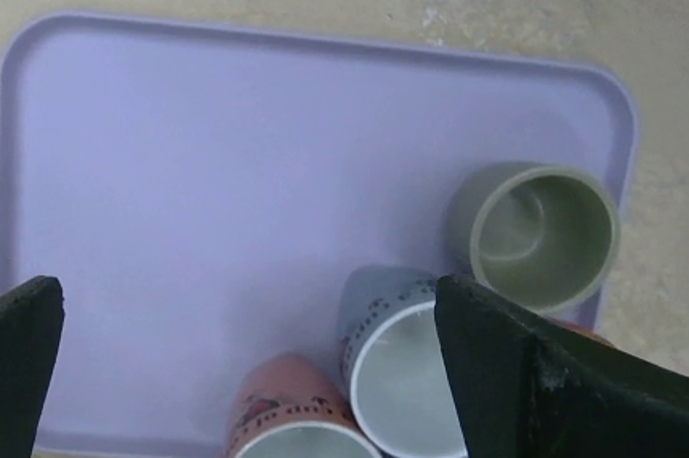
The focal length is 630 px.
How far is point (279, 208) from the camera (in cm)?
31.6
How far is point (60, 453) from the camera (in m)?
0.339
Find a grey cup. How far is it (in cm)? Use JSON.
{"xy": [532, 226], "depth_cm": 31.4}
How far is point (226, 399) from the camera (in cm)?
33.4
